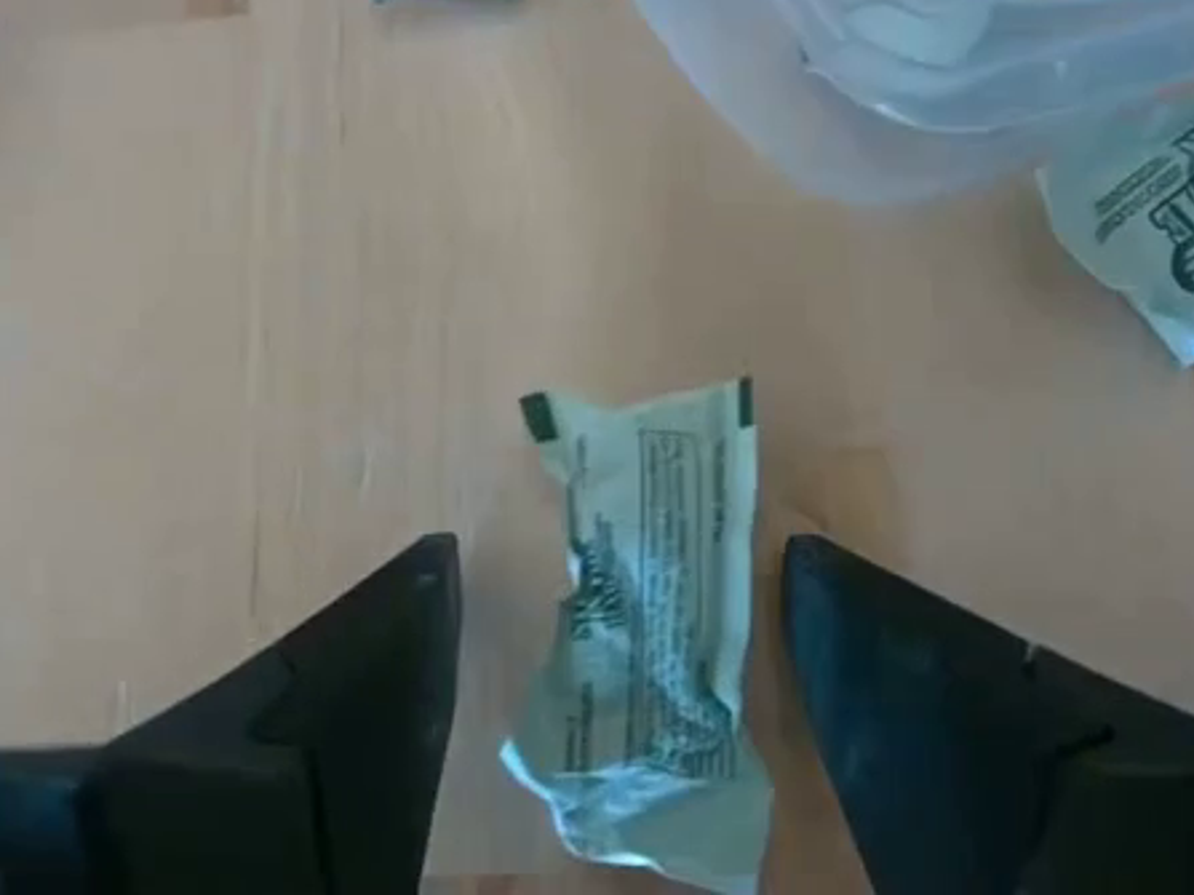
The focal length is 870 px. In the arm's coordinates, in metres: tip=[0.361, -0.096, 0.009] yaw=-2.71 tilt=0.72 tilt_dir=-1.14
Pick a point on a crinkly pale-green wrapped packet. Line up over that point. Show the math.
Crinkly pale-green wrapped packet: at (639, 621)
Going straight down, the gripper lands at: (627, 573)
Gap right in the image ≈ 0.000 m
Gap up in the image ≈ -0.007 m
Image right, in the arm's axes = (cos(yaw), sin(yaw)) = (cos(-2.71), sin(-2.71)) = (-0.908, -0.418)
Image up, in the arm's axes = (-sin(yaw), cos(yaw)) = (0.418, -0.908)
Move = gap right × image right + gap up × image up = 0.000 × (-0.908, -0.418) + (-0.007) × (0.418, -0.908) = (-0.003, 0.006) m
Goal = tip + move = (0.361, -0.096) + (-0.003, 0.006) = (0.358, -0.090) m
Length of the move = √((-0.003)² + 0.006²) = 0.007 m
Lined up already (within 0.02 m)? 0.007 < 0.02, so yes
